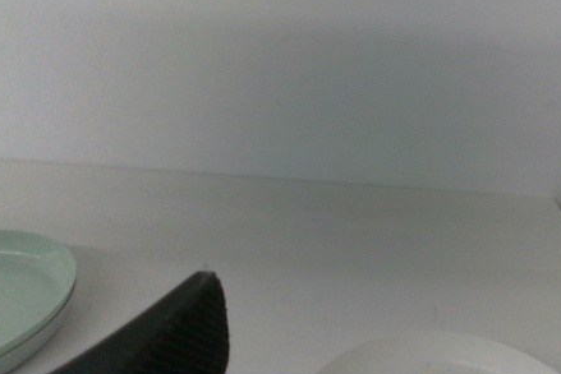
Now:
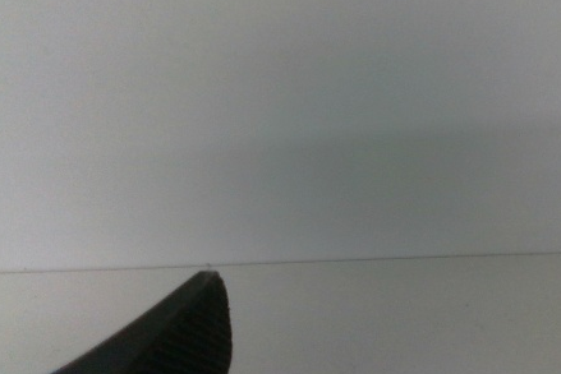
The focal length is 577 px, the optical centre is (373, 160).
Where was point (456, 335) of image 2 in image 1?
[288, 217]
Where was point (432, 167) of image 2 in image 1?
[294, 62]
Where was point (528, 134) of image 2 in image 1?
[385, 40]
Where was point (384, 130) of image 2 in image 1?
[254, 11]
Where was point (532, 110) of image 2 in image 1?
[391, 14]
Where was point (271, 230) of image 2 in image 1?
[114, 114]
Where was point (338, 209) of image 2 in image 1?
[191, 98]
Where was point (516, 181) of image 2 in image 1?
[368, 91]
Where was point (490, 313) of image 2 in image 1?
[324, 208]
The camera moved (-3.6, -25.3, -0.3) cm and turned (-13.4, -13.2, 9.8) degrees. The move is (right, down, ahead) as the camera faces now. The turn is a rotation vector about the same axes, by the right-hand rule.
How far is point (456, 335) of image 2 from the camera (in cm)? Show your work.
In image 1: (288, 217)
Lens distortion: small
With the camera's turn undone = (288, 217) rotated by (13.4, 13.2, -9.8) degrees = (421, 84)
Shift in y = 84 - 335 = -251 px
Pixels from centre = 84 - 160 = -76 px
Depth = (focal length * move down - pixels from centre * move ahead) / shift = (577 * (-25.3) - (-76) * (-0.3)) / (-251) = (-14598.1 - 22.8) / (-251) = -14620.9 / (-251) = 58.3 cm
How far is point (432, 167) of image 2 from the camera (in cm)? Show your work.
In image 1: (294, 62)
Lens distortion: small
With the camera's turn undone = (294, 62) rotated by (13.4, 13.2, -9.8) degrees = (398, -79)
Shift in y = -79 - 167 = -246 px
Pixels from centre = -79 - 160 = -239 px
Depth = (focal length * move down - pixels from centre * move ahead) / shift = (577 * (-25.3) - (-239) * (-0.3)) / (-246) = (-14598.1 - 71.7) / (-246) = -14669.8 / (-246) = 59.6 cm
